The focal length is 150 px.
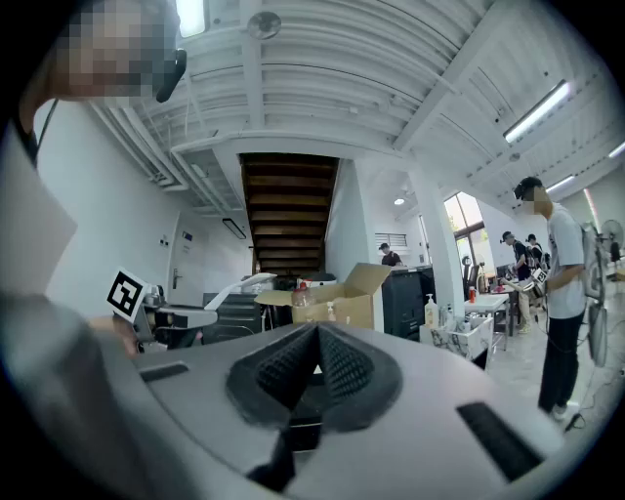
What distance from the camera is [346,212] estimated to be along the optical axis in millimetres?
1912

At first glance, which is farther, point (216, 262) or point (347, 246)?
point (216, 262)

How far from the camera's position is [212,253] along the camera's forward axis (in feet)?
10.133

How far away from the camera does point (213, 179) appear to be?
2.024 metres

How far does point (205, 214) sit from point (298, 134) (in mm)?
2544

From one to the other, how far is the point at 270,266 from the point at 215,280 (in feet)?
4.861

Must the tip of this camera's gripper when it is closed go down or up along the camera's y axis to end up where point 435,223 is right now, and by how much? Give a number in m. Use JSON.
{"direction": "up", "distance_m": 0.347}

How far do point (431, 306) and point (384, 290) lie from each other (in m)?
0.533

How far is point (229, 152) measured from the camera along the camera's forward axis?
137.2 cm

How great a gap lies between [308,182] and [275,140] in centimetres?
73.6

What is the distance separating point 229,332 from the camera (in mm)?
987

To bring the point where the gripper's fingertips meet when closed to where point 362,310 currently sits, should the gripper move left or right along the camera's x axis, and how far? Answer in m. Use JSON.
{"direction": "right", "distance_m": 0.322}

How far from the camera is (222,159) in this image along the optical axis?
56.68 inches

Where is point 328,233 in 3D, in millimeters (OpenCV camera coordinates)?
(218, -282, 2816)

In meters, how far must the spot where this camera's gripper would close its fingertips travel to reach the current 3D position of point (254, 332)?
1.196

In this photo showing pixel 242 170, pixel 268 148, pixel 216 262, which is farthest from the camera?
pixel 216 262

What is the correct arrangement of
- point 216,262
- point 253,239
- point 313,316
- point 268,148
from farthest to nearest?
point 216,262, point 253,239, point 268,148, point 313,316

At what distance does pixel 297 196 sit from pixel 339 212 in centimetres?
67.7

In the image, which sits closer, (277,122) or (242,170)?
(277,122)

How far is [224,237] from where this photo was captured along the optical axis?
11.191ft

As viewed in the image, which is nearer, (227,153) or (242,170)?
(227,153)

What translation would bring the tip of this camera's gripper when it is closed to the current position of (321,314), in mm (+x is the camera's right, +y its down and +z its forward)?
(36, 381, 807)

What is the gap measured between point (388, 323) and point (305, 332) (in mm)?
1632

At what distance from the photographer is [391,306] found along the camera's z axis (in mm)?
1375

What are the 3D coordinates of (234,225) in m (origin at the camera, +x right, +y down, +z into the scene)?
(-1.834, -0.522, 3.012)

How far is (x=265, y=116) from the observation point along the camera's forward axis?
1242 mm

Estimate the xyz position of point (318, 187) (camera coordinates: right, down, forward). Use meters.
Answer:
(0.021, -0.862, 1.973)
